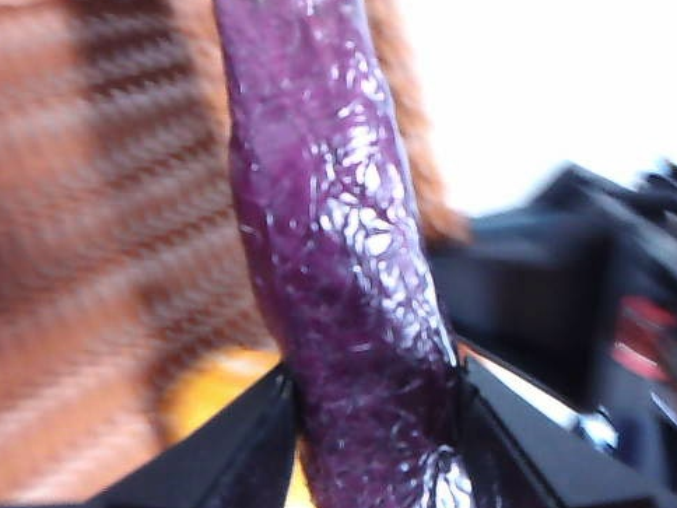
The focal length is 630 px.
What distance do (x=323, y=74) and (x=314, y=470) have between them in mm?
68

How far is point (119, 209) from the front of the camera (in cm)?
21.0

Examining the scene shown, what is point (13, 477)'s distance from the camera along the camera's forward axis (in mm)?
200

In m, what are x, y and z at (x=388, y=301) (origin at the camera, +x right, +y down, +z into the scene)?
(0.008, 0.008, 0.108)

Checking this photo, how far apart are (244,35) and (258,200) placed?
0.027 metres

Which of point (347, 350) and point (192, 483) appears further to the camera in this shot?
point (347, 350)

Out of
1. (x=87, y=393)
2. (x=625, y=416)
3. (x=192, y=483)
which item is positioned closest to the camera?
(x=192, y=483)

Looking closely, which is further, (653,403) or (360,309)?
(653,403)

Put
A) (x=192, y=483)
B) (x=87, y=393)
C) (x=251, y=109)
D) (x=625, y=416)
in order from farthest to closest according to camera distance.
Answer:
(x=625, y=416) > (x=87, y=393) > (x=251, y=109) > (x=192, y=483)

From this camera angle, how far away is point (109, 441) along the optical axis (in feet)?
0.699

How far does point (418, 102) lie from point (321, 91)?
5.87 inches

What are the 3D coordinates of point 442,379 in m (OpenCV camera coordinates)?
(0.018, 0.022, 0.112)

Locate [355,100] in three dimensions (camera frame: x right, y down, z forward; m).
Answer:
(0.003, -0.026, 0.106)

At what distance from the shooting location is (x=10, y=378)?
0.201 metres

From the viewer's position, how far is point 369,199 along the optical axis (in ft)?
0.351

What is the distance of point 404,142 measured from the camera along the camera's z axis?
8.96 inches

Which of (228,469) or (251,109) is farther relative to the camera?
(251,109)

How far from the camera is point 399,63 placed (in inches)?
9.51

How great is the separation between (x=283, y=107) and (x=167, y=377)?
140 millimetres

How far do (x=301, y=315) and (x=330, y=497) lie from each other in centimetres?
3.3

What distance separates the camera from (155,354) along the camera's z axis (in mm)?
218

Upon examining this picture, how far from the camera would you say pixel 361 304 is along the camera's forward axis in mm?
108

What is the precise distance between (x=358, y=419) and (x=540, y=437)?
0.033 metres
